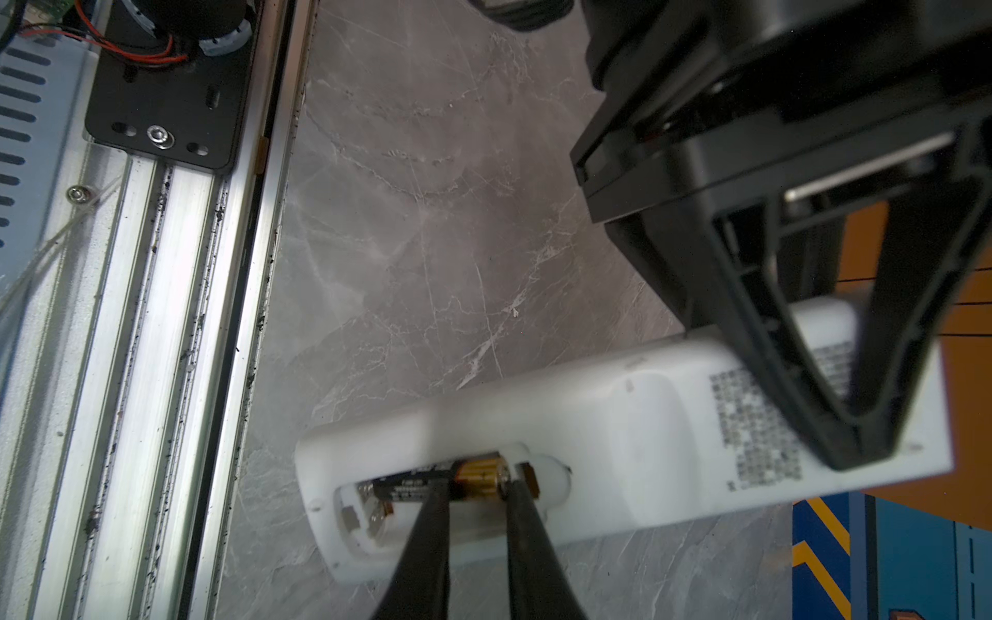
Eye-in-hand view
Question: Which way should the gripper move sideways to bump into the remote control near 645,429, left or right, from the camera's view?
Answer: Right.

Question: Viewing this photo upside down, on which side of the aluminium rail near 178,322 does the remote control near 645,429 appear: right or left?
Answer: Left.

